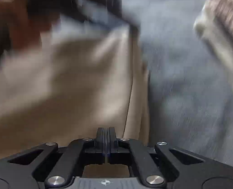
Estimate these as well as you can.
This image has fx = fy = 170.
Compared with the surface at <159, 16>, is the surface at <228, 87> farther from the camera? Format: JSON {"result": false}
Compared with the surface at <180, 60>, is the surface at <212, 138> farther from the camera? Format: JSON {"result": false}
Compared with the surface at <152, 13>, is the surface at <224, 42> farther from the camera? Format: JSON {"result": false}
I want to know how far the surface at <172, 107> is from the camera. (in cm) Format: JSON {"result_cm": 24.7}
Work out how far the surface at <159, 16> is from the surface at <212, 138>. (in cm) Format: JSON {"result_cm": 30.2}
